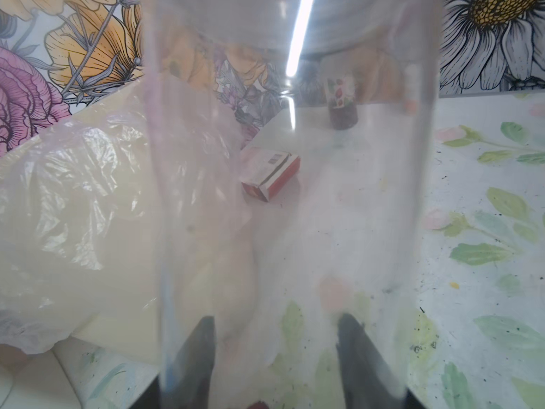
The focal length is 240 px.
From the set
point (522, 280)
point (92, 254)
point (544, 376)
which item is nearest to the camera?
point (92, 254)

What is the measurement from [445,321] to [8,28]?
2.273ft

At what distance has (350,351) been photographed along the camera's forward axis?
8.2 cm

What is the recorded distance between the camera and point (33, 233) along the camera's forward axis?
0.13 meters

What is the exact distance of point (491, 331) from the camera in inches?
8.64

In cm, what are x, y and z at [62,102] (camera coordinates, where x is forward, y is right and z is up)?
(42.3, -37.0, 16.8)

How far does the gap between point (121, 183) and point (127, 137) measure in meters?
0.03

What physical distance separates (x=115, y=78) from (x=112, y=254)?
18.46 inches

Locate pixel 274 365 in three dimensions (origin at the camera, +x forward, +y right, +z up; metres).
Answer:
(0.269, 0.002, -0.167)

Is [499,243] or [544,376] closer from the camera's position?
[544,376]

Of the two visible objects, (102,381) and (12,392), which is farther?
(102,381)

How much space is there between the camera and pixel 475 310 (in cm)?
23.4

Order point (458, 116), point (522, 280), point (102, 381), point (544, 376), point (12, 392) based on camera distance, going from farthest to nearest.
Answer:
point (458, 116) → point (102, 381) → point (12, 392) → point (522, 280) → point (544, 376)

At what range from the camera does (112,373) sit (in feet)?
1.14

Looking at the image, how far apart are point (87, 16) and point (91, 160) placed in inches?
18.43

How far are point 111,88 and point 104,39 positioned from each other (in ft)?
0.26

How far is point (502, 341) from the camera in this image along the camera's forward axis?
21.2 cm

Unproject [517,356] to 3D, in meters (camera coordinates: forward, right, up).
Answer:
(0.203, 0.211, -0.122)

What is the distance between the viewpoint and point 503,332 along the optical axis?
0.708ft

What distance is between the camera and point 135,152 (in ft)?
0.48

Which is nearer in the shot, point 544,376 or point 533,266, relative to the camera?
point 544,376

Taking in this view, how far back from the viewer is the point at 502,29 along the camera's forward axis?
1.382 ft

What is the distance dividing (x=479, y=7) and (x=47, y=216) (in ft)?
2.24
